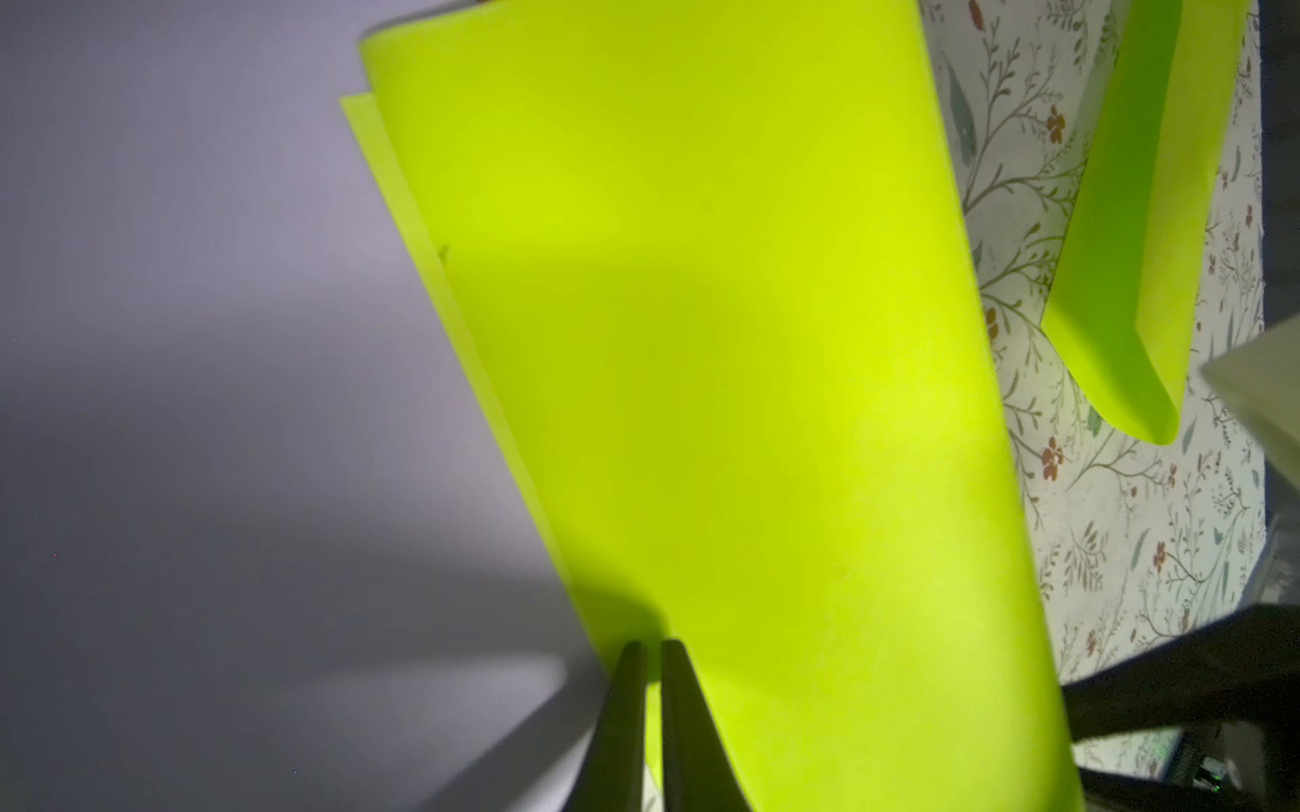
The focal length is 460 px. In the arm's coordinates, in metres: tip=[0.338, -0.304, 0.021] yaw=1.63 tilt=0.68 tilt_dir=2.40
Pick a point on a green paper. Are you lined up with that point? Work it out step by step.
Green paper: pixel (1166, 77)
Where the gripper would land if lowered straight down: (642, 654)
Offset right in the picture ~ 0.228 m
Offset up in the picture ~ 0.173 m
Picture right, in the arm's axes = (cos(yaw), sin(yaw)) = (cos(1.63), sin(1.63)) = (-0.059, 0.998)
Picture up, in the arm's axes = (-sin(yaw), cos(yaw)) = (-0.998, -0.059)
Move = offset right * picture right + offset up * picture up = 0.228 * (-0.059, 0.998) + 0.173 * (-0.998, -0.059) = (-0.186, 0.217) m
Goal = tip + move = (0.338, -0.304) + (-0.186, 0.217) = (0.152, -0.087) m
Length of the move = sqrt((-0.186)**2 + 0.217**2) = 0.286 m
Lined up (within 0.02 m)? 0.286 >= 0.02, so no
